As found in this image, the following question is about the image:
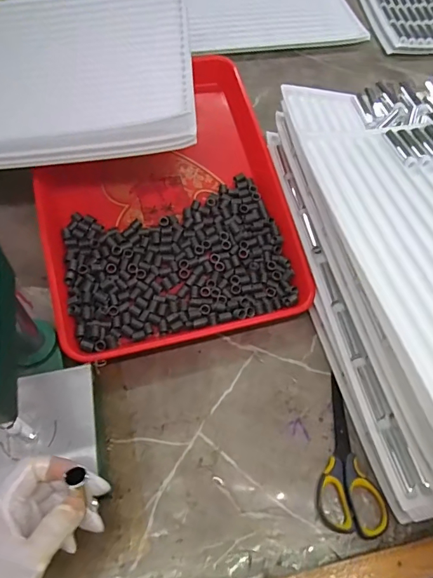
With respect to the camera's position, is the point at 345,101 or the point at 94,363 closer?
the point at 94,363

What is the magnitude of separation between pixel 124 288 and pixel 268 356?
0.619 feet

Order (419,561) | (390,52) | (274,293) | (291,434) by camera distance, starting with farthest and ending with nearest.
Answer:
(390,52) > (274,293) > (291,434) > (419,561)

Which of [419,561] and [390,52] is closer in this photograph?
[419,561]

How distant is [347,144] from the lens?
506 mm

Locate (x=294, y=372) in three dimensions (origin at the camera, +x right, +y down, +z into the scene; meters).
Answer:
(0.090, 0.096, 0.495)

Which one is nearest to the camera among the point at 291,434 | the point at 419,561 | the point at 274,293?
the point at 419,561

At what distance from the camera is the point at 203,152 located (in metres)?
0.603

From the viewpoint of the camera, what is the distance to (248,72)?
79.0cm

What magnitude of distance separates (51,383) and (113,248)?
0.176 meters

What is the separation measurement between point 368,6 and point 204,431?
0.932 metres

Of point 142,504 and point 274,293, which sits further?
point 274,293

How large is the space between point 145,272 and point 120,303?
48 mm

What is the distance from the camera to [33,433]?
399mm

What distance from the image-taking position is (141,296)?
51.3 centimetres

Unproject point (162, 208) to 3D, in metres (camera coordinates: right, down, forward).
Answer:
(-0.071, -0.106, 0.560)

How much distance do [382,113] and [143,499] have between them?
54.8 centimetres

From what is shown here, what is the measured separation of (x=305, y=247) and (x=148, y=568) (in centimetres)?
37.2

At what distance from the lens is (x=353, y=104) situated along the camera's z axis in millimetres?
578

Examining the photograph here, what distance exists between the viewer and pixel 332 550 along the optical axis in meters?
0.405

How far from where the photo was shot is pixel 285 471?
1.441 ft

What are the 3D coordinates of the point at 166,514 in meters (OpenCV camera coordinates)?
(-0.048, 0.217, 0.414)

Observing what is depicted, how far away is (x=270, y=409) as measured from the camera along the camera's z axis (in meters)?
0.472
